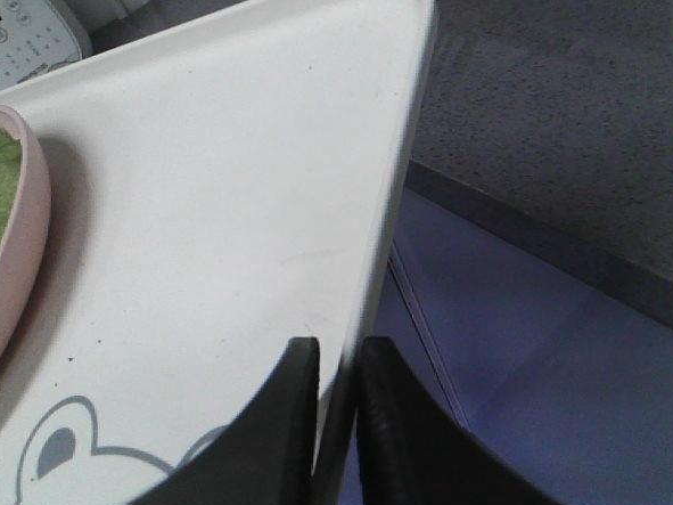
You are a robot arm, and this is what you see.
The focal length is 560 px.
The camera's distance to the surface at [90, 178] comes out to 234 mm.
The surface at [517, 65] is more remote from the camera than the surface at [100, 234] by 252 mm.
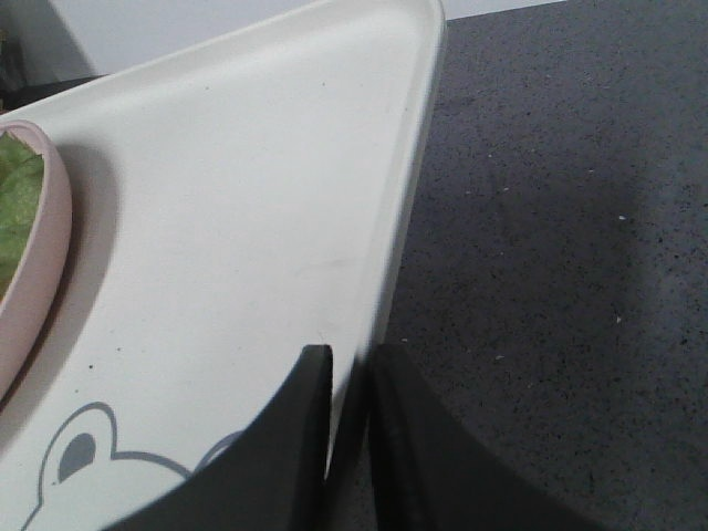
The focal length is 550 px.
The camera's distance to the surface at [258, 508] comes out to 61 mm.
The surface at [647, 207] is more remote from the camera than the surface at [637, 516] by 84 mm.
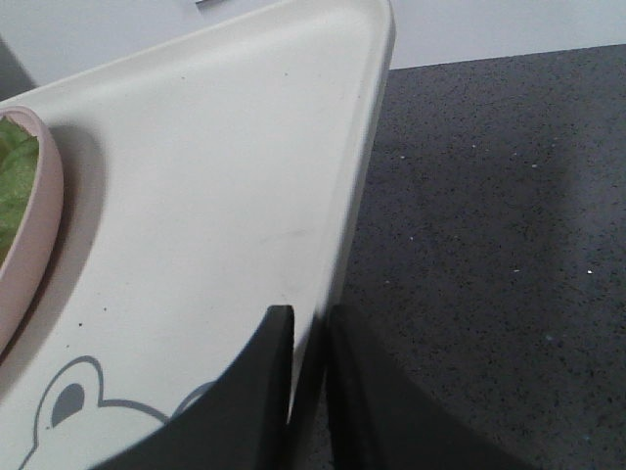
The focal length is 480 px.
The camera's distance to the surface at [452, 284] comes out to 293 mm.
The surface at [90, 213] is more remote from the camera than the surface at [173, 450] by 157 mm.
